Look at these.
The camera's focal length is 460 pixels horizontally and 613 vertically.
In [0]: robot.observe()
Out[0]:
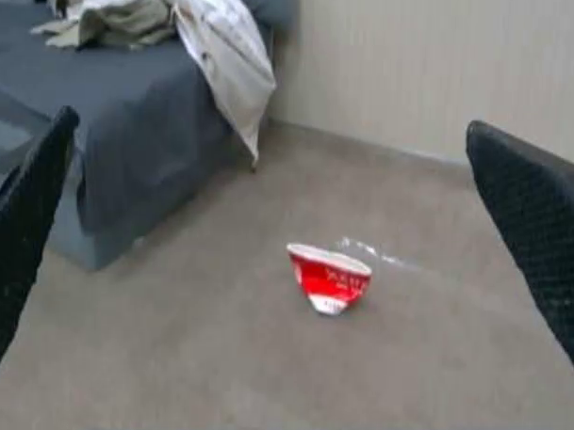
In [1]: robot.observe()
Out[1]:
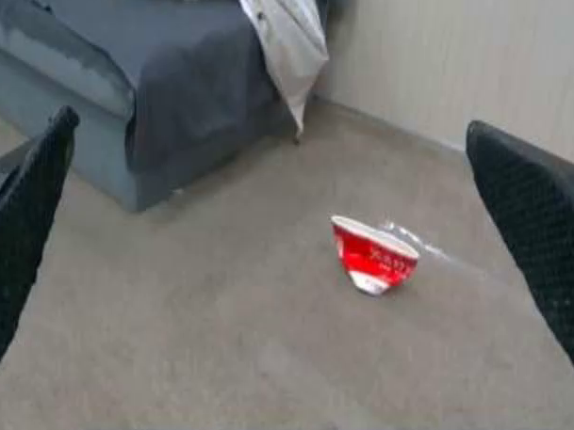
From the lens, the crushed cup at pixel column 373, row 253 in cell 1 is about 0.816 metres away.
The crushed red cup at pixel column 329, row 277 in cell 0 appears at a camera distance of 0.843 metres.
